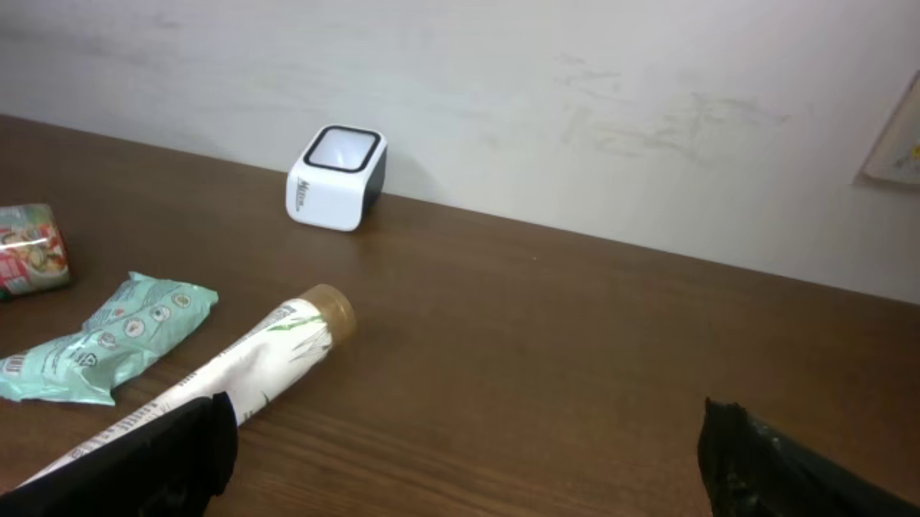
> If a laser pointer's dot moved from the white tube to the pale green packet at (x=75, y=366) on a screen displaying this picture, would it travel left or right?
left
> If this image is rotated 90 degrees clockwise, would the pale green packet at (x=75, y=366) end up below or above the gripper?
above
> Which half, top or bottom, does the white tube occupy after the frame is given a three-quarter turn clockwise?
bottom
